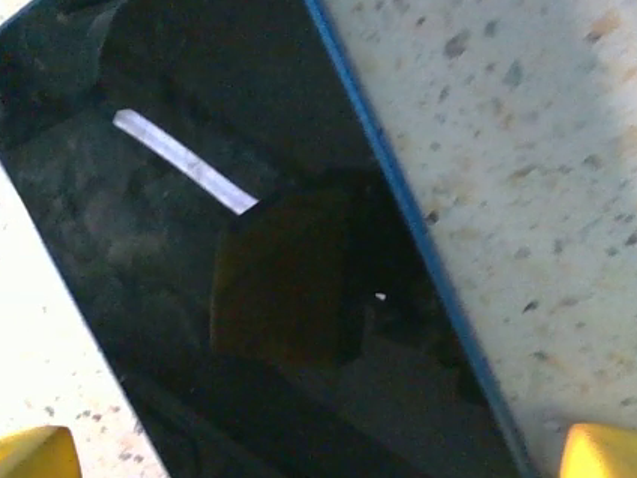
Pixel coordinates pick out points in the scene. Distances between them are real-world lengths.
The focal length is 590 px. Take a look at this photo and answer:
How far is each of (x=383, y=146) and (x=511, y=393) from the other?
0.159 ft

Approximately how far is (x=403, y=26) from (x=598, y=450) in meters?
0.069

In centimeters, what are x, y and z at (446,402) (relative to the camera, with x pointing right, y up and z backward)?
(2.3, -2.9, -10.5)

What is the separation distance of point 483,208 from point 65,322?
0.094 m

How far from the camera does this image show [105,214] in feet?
0.390

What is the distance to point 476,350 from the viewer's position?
103mm

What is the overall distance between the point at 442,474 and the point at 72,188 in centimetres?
9.2

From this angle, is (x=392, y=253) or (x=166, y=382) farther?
(x=166, y=382)

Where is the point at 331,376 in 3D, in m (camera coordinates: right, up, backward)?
(0.002, -0.026, -0.111)

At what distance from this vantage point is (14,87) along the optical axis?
0.387ft

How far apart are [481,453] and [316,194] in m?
0.055

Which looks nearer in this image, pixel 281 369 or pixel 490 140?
pixel 490 140

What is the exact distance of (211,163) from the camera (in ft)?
0.356

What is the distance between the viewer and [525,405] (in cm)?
10.3

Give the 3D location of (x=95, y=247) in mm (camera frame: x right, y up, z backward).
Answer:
(-47, -2, -122)

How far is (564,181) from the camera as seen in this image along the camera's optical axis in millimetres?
92

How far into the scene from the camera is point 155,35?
4.14 inches

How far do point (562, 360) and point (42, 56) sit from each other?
0.111 meters

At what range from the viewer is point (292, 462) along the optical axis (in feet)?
0.393

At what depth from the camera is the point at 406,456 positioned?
0.362ft

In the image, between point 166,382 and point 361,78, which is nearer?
point 361,78
